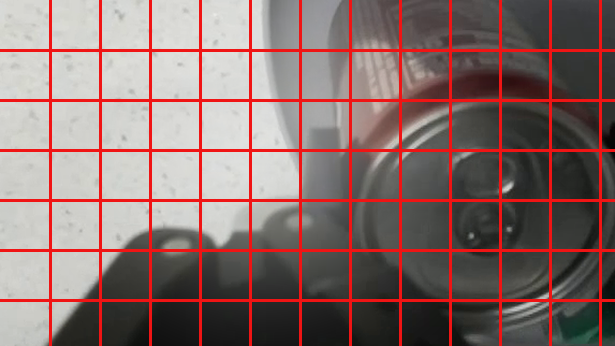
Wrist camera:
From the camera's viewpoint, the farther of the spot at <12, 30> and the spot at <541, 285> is the spot at <12, 30>.
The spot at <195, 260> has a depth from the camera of 116 mm.
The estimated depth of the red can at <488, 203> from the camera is 153 mm.
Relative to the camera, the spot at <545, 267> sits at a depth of 157 mm.
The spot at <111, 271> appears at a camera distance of 115 mm.
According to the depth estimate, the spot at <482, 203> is 153 mm from the camera.
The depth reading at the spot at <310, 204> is 132 mm.
